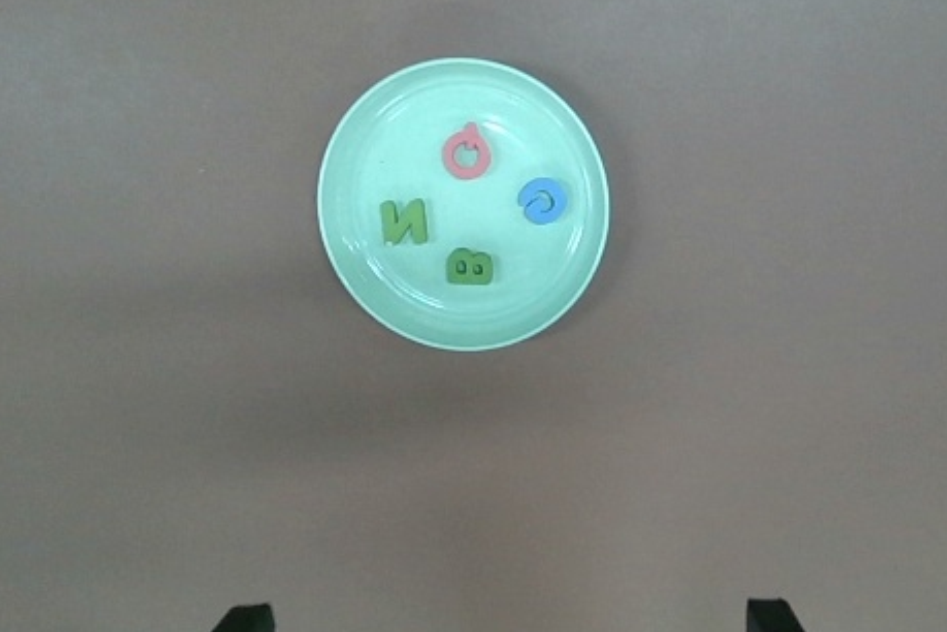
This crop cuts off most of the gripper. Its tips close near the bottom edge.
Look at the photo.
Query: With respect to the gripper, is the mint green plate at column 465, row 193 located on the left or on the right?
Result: left
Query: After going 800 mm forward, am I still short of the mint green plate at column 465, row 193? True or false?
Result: false
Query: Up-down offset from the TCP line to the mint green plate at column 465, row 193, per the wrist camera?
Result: up 106 mm
